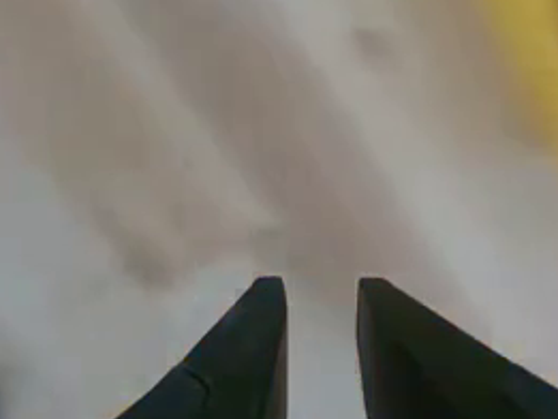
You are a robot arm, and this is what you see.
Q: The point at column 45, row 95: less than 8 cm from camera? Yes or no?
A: No
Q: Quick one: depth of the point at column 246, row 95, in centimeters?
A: 20.8 cm or so.
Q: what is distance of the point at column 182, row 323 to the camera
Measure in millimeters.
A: It's roughly 227 mm from the lens.
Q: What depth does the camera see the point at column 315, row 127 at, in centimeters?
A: About 21.6 cm.
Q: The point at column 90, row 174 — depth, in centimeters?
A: Close to 20.6 cm.
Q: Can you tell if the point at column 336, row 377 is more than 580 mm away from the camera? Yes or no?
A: No
